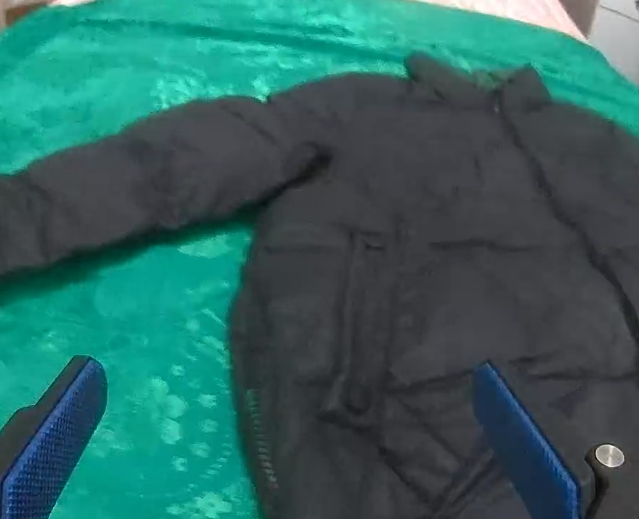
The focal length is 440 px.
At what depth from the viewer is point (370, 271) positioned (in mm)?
258

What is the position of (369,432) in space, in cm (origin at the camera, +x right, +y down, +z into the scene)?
(2.5, 8.2, 19.7)

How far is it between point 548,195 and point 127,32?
720mm

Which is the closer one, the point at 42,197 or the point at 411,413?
the point at 411,413

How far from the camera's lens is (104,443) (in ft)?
0.702

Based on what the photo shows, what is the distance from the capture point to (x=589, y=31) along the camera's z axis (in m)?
1.405

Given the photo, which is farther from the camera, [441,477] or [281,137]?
[281,137]

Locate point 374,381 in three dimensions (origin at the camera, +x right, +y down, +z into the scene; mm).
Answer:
(29, 62, 217)

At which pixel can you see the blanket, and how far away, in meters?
[42,135], 0.418 meters

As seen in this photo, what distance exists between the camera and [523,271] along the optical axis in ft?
0.831

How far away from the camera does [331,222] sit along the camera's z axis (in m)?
0.295

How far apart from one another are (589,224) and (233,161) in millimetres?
297

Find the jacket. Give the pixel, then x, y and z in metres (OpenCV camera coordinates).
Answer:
(470, 334), at (0.080, 0.040, 0.221)

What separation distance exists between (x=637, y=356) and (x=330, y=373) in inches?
7.44

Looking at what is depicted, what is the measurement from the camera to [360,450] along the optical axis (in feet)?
0.616

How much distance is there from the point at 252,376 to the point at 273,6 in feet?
2.756

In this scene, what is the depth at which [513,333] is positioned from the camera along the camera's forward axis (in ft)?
0.715

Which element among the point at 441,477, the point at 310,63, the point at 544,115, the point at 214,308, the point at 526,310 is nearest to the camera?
the point at 441,477

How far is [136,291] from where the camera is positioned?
28.7 cm
